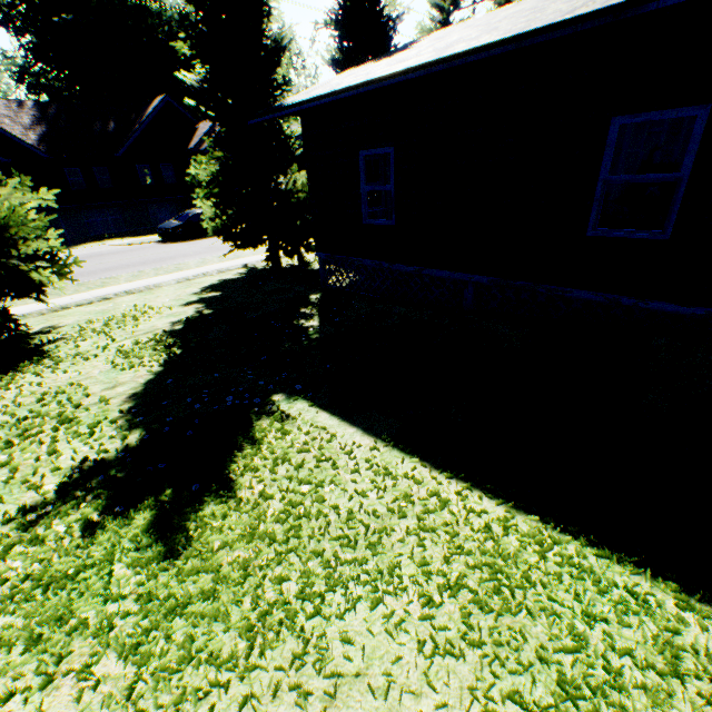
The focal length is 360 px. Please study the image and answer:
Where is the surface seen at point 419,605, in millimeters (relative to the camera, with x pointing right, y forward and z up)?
(503, 2799, -1964)

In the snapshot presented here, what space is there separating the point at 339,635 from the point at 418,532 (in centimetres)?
109

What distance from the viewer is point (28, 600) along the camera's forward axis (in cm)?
303

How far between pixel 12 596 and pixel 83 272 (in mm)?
16810

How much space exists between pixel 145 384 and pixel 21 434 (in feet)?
5.66

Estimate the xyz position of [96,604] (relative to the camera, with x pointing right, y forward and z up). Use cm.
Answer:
(-215, 295, -206)

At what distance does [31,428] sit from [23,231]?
16.5 ft

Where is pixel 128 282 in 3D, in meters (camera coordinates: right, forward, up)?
(-8.38, 13.11, 2.72)

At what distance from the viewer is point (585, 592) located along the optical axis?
8.78ft

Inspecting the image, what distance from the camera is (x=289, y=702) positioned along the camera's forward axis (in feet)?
7.72

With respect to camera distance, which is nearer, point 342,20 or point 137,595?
point 137,595

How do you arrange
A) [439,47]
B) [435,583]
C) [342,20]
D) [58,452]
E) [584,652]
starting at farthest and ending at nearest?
1. [342,20]
2. [439,47]
3. [58,452]
4. [435,583]
5. [584,652]

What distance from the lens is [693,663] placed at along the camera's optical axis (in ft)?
7.47

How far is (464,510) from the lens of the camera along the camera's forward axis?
3.49 m

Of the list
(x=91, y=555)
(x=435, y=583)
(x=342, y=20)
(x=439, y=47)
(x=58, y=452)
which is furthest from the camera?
(x=342, y=20)

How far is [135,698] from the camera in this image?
2391 mm

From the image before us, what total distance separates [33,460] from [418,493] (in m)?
5.01

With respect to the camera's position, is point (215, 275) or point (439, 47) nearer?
point (439, 47)

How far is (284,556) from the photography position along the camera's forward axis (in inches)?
126

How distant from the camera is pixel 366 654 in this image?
2.54m

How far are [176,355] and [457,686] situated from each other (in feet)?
22.9

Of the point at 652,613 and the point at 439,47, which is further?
the point at 439,47

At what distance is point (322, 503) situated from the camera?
370 cm
